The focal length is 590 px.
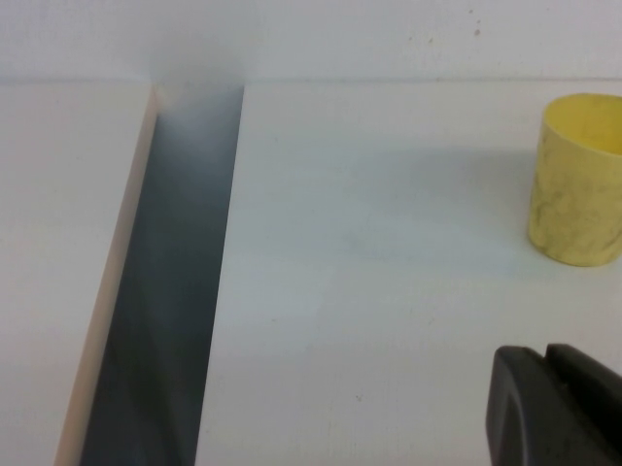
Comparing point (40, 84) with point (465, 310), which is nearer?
point (465, 310)

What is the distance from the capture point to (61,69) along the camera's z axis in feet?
1.824

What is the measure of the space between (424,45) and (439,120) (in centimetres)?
8.9

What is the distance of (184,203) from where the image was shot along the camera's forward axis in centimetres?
65.7

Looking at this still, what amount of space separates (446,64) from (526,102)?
0.274ft

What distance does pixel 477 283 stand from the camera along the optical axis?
14.07 inches

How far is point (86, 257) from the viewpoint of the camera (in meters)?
0.374

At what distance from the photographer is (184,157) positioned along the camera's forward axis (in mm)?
621

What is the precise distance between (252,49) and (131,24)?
0.109 m

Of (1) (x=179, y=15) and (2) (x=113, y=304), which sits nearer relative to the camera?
(2) (x=113, y=304)

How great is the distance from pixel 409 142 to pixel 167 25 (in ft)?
0.797

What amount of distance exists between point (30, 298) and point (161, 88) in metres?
0.289

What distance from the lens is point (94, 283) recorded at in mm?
357

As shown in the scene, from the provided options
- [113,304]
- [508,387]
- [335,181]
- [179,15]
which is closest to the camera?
[508,387]

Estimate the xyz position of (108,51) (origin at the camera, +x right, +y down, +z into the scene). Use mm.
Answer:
(-184, -175, 547)

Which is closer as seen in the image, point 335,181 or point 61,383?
point 61,383

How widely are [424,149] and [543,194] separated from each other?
0.141 m

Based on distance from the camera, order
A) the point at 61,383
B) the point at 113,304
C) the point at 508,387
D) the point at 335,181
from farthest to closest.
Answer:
the point at 335,181, the point at 113,304, the point at 61,383, the point at 508,387

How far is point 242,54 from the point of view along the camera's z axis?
1.815ft

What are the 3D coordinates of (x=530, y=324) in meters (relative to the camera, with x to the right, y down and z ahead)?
(0.125, 0.047, 0.331)

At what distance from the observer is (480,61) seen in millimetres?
570

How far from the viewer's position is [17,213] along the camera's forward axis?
0.408 meters

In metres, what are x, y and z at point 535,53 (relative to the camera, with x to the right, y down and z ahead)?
(0.218, -0.180, 0.567)
